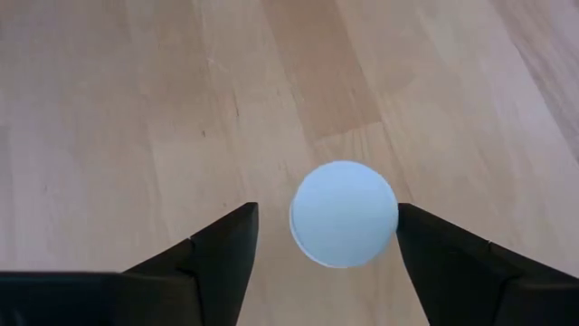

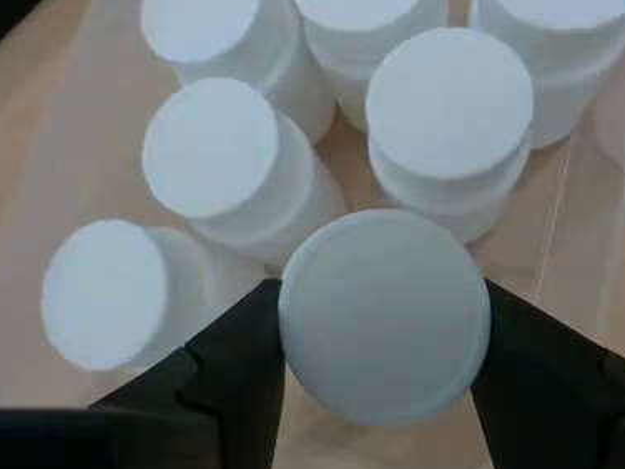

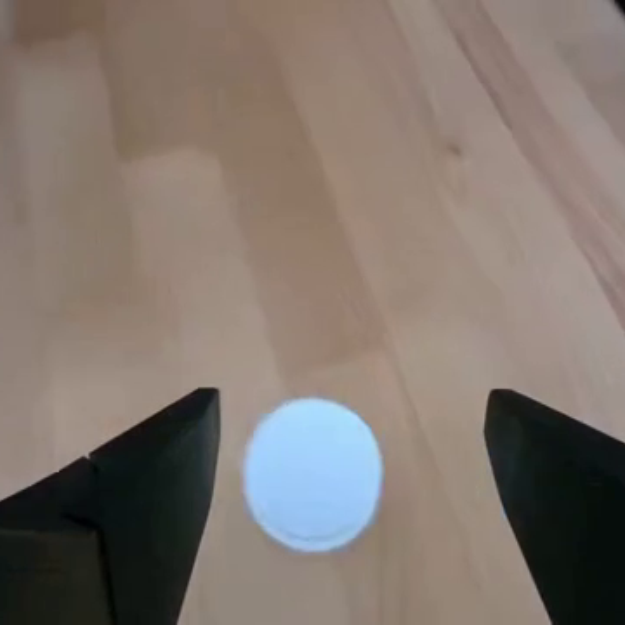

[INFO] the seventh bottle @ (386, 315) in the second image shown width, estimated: 3.5 centimeters
